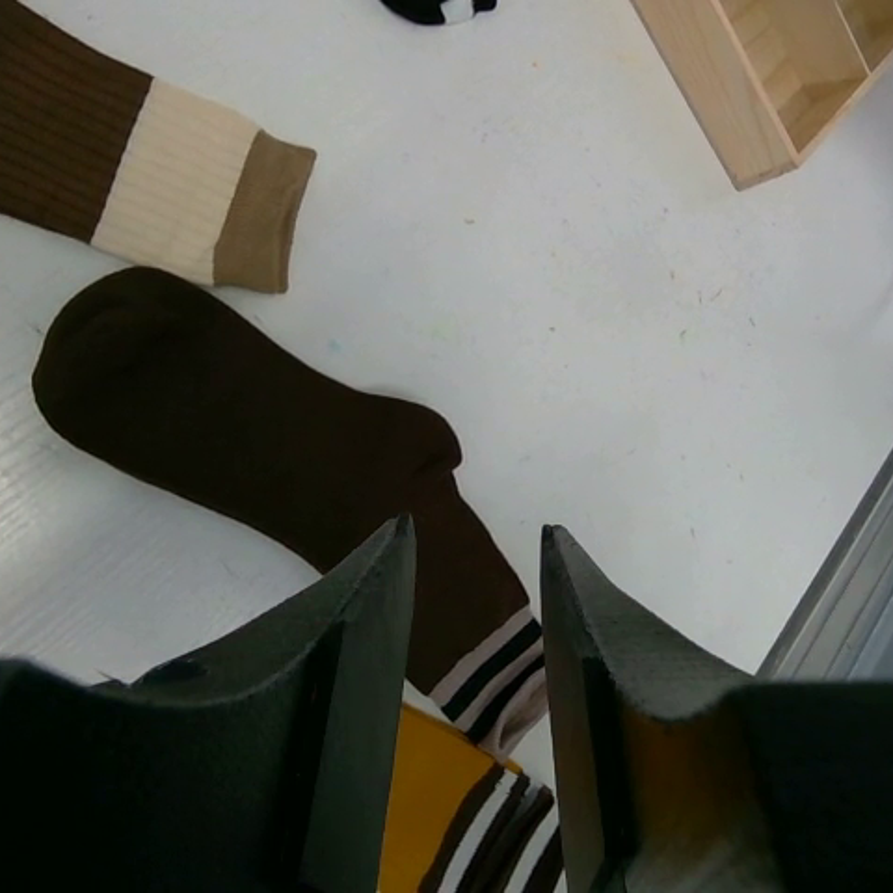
Input: Which way should I slide the crop box to centre the sock @ (38,129), left or right?
Output: left
Input: Scanning sideways across the image, starting from which edge, right or left, would the wooden tray @ (741,69) turn up later?
Output: left
Input: Which image half, right or left, should the arm drop a lid in so it is on the other side from the sock @ (38,129)?
Output: right
